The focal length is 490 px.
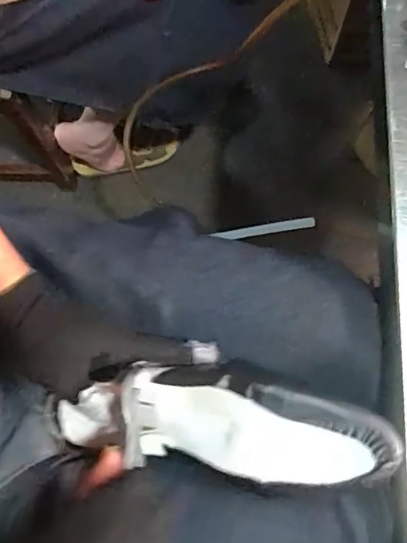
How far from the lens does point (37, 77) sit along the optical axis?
31.26 inches

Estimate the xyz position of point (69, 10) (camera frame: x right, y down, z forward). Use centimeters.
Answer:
(-19.1, -37.6, 70.9)

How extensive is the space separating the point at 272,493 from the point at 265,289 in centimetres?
15.9

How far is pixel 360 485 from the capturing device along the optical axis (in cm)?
35.9

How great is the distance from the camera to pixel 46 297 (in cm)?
40.6

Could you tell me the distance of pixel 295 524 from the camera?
1.212 ft

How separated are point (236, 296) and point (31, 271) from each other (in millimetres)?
170

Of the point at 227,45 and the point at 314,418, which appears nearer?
the point at 314,418

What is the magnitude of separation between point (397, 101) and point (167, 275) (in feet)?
0.887

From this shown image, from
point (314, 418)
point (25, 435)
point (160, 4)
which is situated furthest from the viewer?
point (160, 4)

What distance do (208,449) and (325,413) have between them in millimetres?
94

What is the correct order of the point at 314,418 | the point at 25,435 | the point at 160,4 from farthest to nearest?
the point at 160,4 → the point at 25,435 → the point at 314,418

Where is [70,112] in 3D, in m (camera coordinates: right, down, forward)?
(-0.233, -0.285, 0.887)

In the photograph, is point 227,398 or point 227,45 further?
point 227,45

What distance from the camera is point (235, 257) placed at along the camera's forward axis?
0.439 m

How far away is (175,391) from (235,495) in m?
0.088

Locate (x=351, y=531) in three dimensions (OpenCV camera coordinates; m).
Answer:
(0.110, 0.190, 0.365)

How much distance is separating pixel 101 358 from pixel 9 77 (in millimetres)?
584

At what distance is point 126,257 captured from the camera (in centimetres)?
44.4

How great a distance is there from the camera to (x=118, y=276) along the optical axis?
1.418 ft

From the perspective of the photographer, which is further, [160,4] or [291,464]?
[160,4]

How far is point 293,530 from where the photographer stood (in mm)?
370

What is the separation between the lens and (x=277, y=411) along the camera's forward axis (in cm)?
35.9
